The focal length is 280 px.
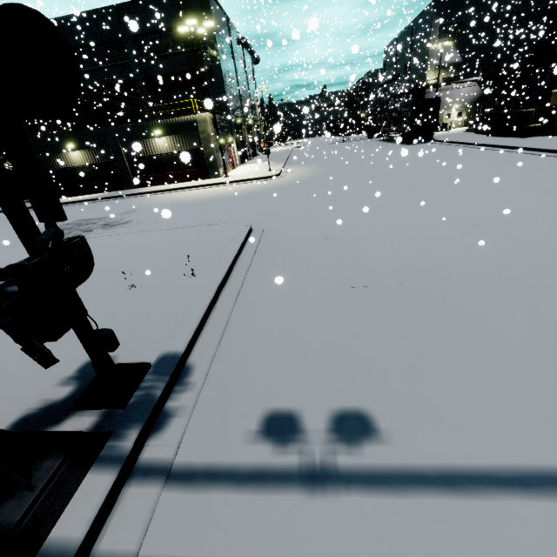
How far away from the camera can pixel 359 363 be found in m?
3.89

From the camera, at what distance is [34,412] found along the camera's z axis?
3525 millimetres

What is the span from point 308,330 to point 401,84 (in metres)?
60.5

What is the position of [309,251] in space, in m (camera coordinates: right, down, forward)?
(0.86, -0.76, 7.73)

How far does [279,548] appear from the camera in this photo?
2273 mm

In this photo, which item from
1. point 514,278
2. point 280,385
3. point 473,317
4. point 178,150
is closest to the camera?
point 280,385

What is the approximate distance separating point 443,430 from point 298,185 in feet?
51.7

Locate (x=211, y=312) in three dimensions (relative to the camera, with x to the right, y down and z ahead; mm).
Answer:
(-1294, 668, 5414)

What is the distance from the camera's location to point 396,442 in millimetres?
2896

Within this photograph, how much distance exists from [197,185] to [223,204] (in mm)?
8015

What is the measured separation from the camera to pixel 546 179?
431 inches

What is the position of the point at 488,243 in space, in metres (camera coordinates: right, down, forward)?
(5.05, -0.85, 6.69)

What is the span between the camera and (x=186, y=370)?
4.11m

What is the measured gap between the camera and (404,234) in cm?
788

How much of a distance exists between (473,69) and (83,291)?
53.2 m

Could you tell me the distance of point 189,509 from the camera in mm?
2594

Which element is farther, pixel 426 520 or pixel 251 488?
pixel 251 488

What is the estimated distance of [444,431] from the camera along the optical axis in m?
2.93

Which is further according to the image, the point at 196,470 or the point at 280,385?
the point at 280,385

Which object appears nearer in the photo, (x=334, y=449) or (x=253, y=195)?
(x=334, y=449)

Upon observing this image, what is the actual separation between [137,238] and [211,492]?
30.7 ft

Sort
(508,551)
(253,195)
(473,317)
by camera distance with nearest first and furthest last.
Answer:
(508,551) → (473,317) → (253,195)

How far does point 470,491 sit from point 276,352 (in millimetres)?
2655
